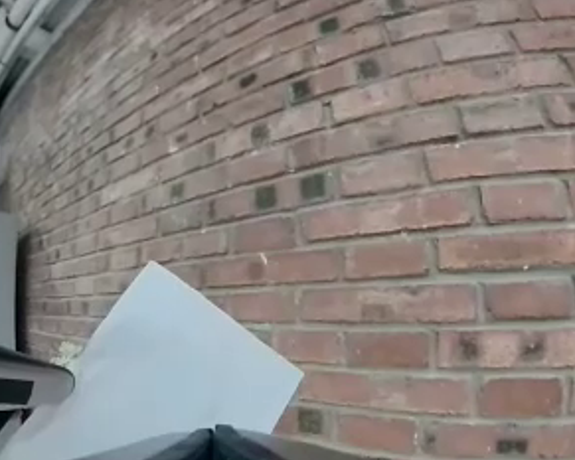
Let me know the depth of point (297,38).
0.522 m

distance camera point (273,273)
0.459 m

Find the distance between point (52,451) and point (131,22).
1.126 m

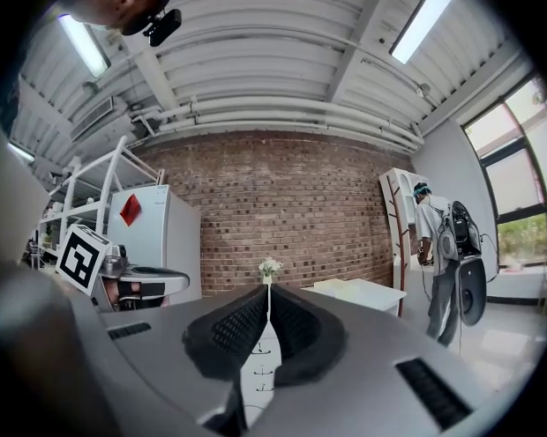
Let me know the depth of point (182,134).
1.350 m

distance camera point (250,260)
1.169 m

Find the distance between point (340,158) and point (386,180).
0.639 m

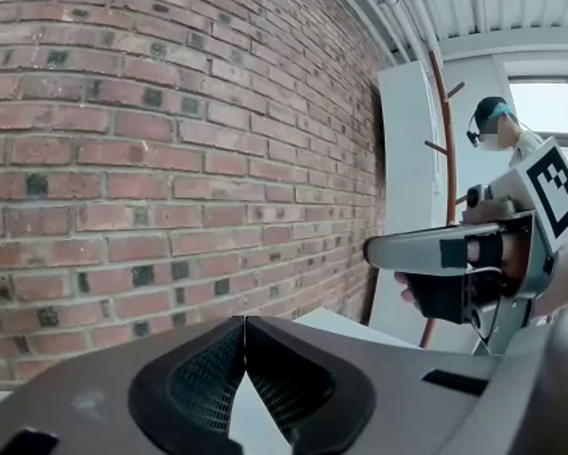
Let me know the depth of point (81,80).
0.182 m

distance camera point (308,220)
0.673 m

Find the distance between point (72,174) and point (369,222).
1.188 m

